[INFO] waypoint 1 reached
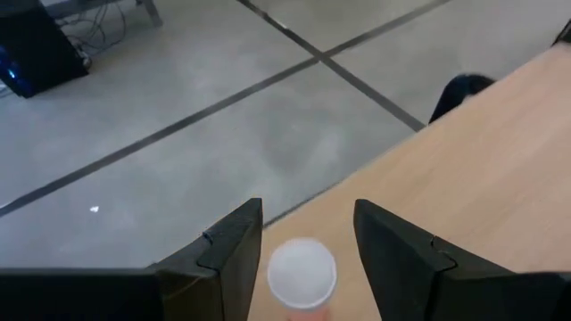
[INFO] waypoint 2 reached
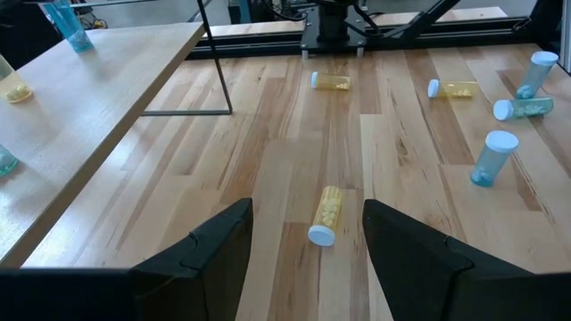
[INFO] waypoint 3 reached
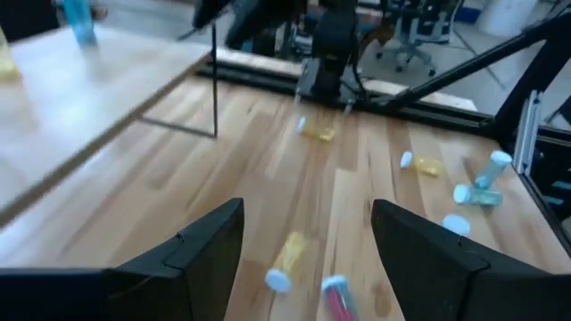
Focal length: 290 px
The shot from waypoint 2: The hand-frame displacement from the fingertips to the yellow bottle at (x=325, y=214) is 3 centimeters right, 10 centimeters down and 17 centimeters forward.
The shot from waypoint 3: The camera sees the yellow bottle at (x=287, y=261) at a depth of 32 centimeters.
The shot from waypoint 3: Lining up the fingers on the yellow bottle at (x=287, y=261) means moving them 1 centimeter left and 16 centimeters down.
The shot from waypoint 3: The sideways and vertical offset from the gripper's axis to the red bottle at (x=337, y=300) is 4 centimeters right and 16 centimeters down.
